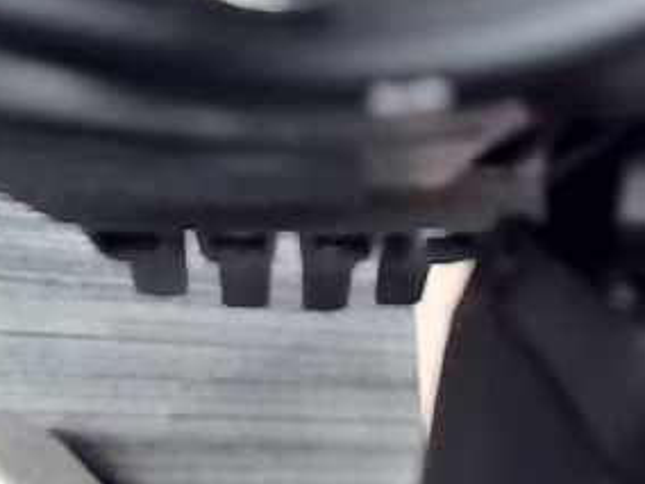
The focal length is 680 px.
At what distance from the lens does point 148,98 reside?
4.8 cm

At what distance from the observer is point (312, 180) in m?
0.059

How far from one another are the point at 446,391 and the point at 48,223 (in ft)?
1.798

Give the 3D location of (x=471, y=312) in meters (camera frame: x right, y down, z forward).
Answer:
(0.014, 0.007, 0.066)

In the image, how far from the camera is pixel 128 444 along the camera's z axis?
0.523 meters

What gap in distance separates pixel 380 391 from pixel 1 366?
0.322 meters

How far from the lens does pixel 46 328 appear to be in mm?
532

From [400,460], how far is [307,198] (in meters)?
0.573

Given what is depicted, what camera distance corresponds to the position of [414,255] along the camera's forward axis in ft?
0.325

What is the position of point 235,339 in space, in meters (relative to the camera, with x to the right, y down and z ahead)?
(-0.076, 0.087, 0.581)

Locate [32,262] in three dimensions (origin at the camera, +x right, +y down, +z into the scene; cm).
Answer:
(-23.8, 1.9, 54.6)

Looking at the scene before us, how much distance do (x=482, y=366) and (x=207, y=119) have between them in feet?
0.110

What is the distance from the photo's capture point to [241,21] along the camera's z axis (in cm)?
4.5

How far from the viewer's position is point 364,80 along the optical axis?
0.048 meters

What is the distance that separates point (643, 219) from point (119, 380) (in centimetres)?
53.4

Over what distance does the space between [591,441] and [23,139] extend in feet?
0.155

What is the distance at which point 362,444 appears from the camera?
58.8 cm

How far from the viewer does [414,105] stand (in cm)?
4.9
